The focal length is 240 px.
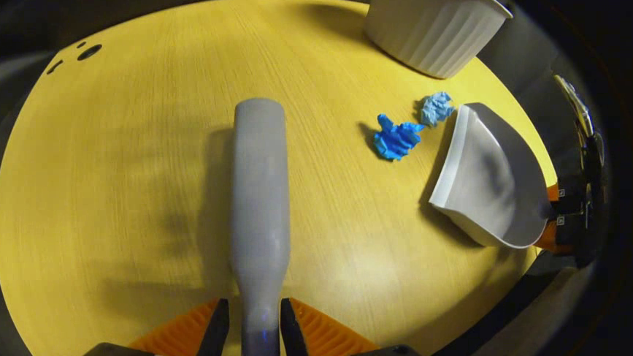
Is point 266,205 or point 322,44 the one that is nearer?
point 266,205

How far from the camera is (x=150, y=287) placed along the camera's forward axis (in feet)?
0.451

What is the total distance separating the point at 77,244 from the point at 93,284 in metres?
0.050

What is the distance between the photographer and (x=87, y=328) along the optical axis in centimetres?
9.3

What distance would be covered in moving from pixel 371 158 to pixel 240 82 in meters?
0.171

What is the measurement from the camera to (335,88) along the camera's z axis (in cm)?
26.4

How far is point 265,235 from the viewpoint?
12.1 cm

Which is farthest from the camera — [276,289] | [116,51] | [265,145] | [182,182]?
[116,51]

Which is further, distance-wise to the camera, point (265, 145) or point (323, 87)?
point (323, 87)

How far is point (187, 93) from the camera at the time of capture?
0.706ft

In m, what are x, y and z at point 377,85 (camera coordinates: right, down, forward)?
(0.087, -0.137, 0.284)

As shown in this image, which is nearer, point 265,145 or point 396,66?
point 265,145

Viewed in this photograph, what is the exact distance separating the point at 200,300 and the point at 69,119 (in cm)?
30.5

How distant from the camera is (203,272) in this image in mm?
156

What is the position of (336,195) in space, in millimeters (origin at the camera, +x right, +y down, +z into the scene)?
(19, 18, 213)

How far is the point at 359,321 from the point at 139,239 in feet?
0.712

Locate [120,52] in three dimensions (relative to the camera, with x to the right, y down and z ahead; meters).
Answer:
(-0.279, -0.240, 0.218)

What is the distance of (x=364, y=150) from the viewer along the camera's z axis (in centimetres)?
23.9

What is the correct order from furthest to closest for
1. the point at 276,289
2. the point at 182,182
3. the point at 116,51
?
the point at 116,51 → the point at 182,182 → the point at 276,289

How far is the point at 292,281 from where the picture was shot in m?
0.175

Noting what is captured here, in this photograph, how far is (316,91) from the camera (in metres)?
0.255

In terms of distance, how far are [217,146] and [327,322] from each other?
0.186 m

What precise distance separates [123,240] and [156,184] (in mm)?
69
